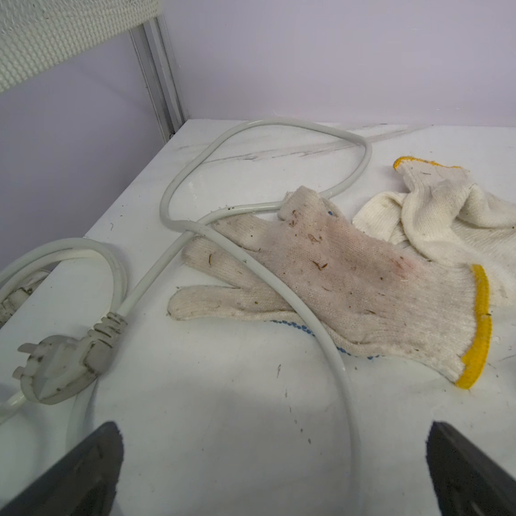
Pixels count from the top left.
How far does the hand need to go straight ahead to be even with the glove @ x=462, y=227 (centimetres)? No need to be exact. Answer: 16
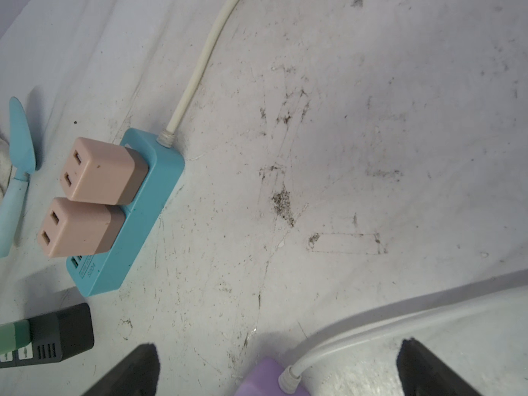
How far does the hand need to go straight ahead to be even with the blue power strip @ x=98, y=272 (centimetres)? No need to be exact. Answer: 13
